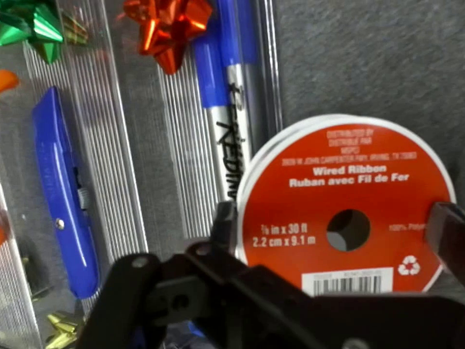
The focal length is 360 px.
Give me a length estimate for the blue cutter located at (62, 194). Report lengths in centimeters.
About 13.3 cm.
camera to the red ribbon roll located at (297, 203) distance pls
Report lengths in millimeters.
It's roughly 154 mm from the lens.
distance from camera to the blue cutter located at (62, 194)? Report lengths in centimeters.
The blue cutter located at (62, 194) sits about 22.2 cm away.
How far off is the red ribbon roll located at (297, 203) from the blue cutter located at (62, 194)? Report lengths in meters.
Roughly 0.157 m.
